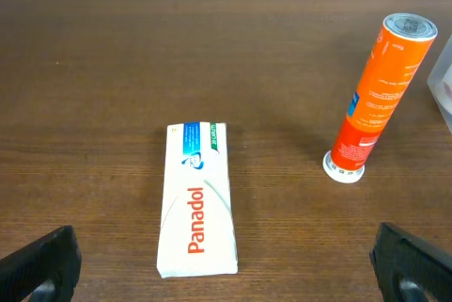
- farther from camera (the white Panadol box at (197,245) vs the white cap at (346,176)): the white cap
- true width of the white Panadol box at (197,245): 4.8 centimetres
